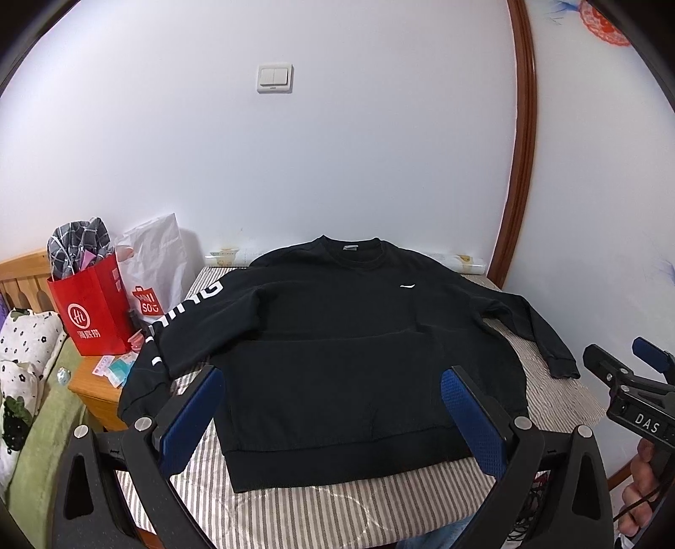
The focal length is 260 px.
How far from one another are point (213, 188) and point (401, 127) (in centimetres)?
53.4

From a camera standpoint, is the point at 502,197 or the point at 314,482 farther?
the point at 502,197

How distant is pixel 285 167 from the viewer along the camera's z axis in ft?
2.01

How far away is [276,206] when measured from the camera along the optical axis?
663 mm

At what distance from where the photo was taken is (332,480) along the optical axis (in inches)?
9.58

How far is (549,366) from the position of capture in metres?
0.40

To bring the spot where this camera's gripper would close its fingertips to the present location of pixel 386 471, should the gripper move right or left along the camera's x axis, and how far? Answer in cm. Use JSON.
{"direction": "right", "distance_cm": 6.4}

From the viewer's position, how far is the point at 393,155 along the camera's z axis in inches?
24.58

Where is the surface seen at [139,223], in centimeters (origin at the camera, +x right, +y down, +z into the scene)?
(-58.9, -21.2, 61.1)

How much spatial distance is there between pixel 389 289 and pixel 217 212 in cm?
50.3

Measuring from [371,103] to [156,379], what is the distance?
768 millimetres

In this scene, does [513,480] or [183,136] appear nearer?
[513,480]

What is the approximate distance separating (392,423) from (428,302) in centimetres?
34.9

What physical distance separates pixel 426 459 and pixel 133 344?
2.486 feet

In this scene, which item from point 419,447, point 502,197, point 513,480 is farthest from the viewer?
point 502,197

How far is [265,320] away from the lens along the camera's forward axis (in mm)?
482

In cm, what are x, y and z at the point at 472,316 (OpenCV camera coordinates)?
(31.8, 5.4, 53.1)

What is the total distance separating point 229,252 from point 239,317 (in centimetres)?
28.6

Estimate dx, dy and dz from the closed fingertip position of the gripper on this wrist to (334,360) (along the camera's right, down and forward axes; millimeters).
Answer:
(3, 73, 274)

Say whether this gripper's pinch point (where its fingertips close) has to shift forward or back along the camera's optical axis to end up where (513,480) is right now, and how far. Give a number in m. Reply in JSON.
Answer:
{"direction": "back", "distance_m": 0.090}

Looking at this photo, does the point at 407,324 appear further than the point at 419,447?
Yes

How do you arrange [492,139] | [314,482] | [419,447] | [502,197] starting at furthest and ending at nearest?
1. [502,197]
2. [492,139]
3. [419,447]
4. [314,482]

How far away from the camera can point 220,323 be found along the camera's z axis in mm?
449

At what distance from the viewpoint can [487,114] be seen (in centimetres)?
55.6

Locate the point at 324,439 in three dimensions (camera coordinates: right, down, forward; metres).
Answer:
(-0.010, 0.180, 0.285)

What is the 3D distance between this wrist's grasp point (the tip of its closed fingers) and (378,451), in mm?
223

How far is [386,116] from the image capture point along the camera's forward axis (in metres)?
0.57
